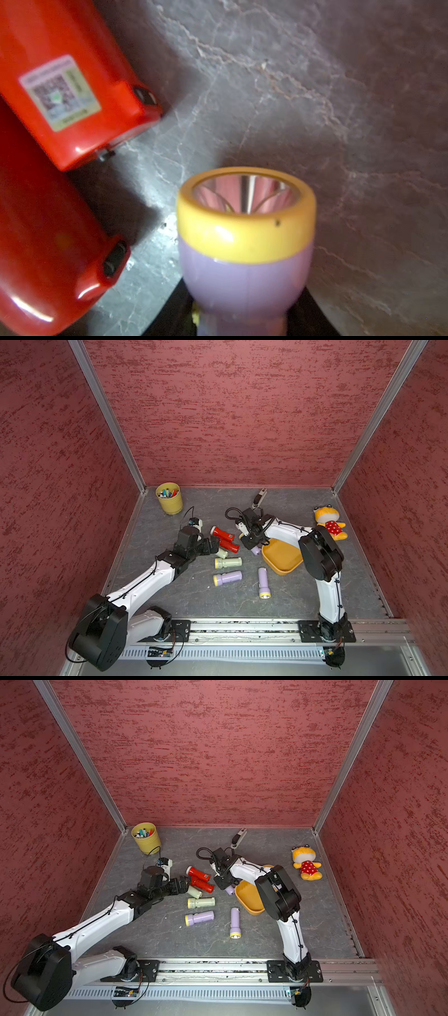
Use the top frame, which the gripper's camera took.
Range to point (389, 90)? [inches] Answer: I'd say 3.0 in.
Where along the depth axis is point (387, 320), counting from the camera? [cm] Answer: About 9.9 cm from the camera.
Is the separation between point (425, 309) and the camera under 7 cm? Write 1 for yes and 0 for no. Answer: 0
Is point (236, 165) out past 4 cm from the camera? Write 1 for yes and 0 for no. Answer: 1
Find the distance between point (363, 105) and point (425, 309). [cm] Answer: The distance is about 11.1 cm.
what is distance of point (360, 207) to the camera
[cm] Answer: Depth: 8.8 cm.
